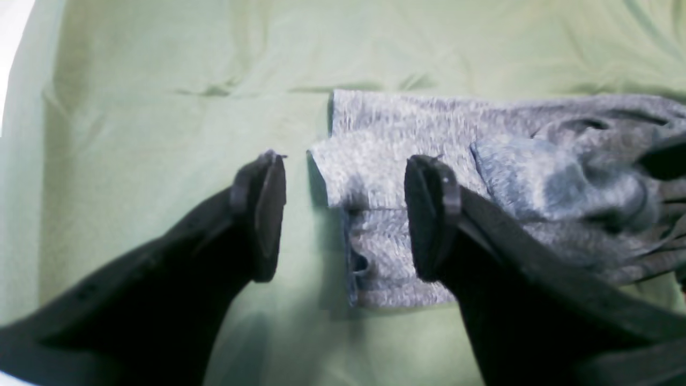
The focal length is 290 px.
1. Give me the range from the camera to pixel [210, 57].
About 21.4 centimeters.
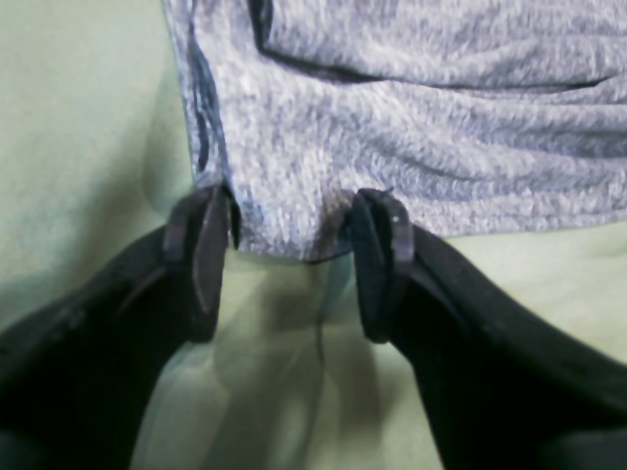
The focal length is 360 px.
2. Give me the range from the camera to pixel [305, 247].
About 11.4 centimeters.
